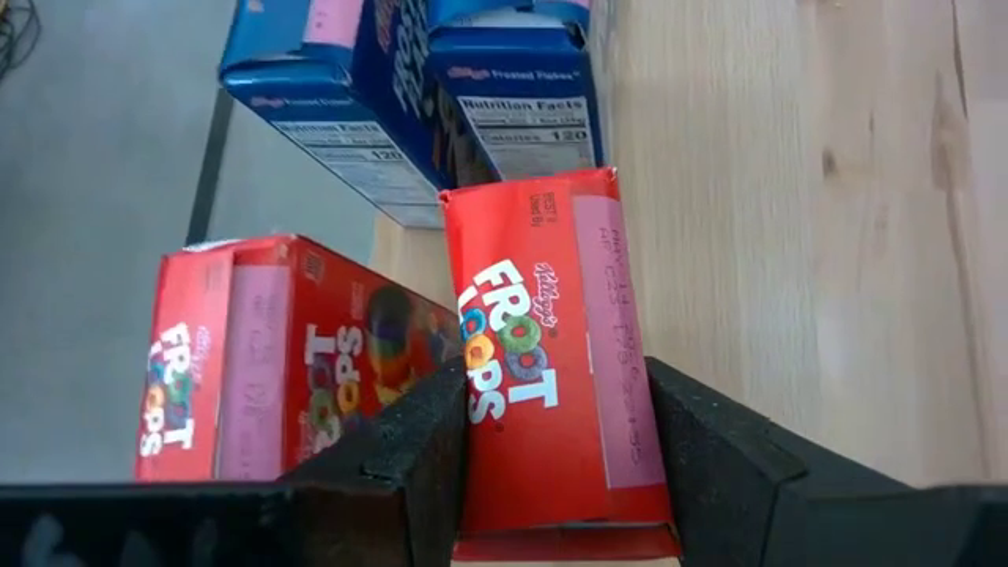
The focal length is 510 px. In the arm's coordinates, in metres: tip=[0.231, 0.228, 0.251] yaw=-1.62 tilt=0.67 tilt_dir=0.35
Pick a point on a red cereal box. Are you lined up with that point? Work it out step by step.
Red cereal box: pixel (564, 482)
Going straight down, the gripper lands at: (555, 377)
Offset right in the image ≈ 0.006 m
Offset up in the image ≈ -0.019 m
Image right, in the arm's axes = (cos(yaw), sin(yaw)) = (cos(-1.62), sin(-1.62)) = (-0.049, -0.999)
Image up, in the arm's axes = (-sin(yaw), cos(yaw)) = (0.999, -0.049)
Move = offset right × image right + offset up × image up = 0.006 × (-0.049, -0.999) + (-0.019) × (0.999, -0.049) = (-0.019, -0.005) m
Target = tip + move = (0.231, 0.228) + (-0.019, -0.005) = (0.212, 0.223) m
Distance to move = √((-0.019)² + (-0.005)²) = 0.01965 m
Lined up (within 0.02 m)? 0.01965 < 0.02, so yes
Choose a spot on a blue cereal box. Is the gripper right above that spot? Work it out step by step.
Blue cereal box: pixel (323, 65)
Going straight down, the gripper lands at: (555, 377)
Offset right in the image ≈ -0.054 m
Offset up in the image ≈ 0.078 m
Image right, in the arm's axes = (cos(yaw), sin(yaw)) = (cos(-1.62), sin(-1.62)) = (-0.049, -0.999)
Image up, in the arm's axes = (-sin(yaw), cos(yaw)) = (0.999, -0.049)
Move = offset right × image right + offset up × image up = -0.054 × (-0.049, -0.999) + 0.078 × (0.999, -0.049) = (0.081, 0.050) m
Target = tip + move = (0.231, 0.228) + (0.081, 0.050) = (0.312, 0.278) m
Distance to move = √(0.081² + 0.050²) = 0.095 m
Lined up (within 0.02 m)? 0.095 ≥ 0.02, so no
